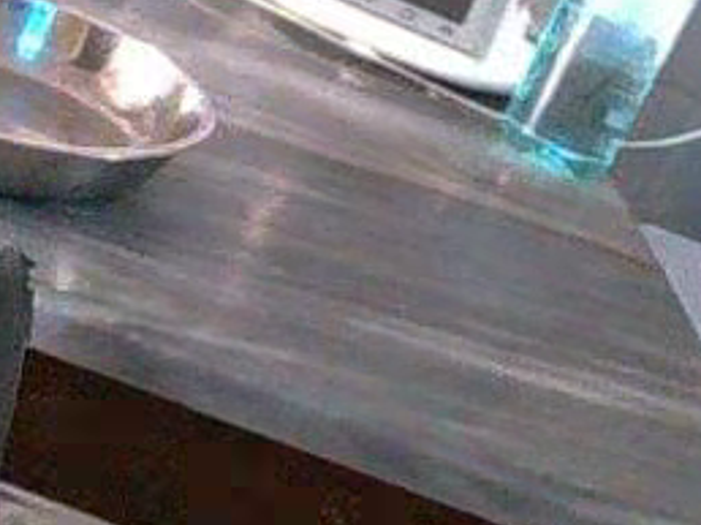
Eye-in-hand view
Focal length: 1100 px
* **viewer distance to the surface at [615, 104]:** 0.640 m.
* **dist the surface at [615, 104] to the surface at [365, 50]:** 0.161 m.
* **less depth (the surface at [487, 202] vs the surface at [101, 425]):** The surface at [101, 425].
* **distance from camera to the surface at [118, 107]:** 0.430 m.
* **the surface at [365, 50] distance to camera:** 0.700 m.
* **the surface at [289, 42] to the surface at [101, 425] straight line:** 0.396 m.
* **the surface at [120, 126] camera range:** 0.425 m.
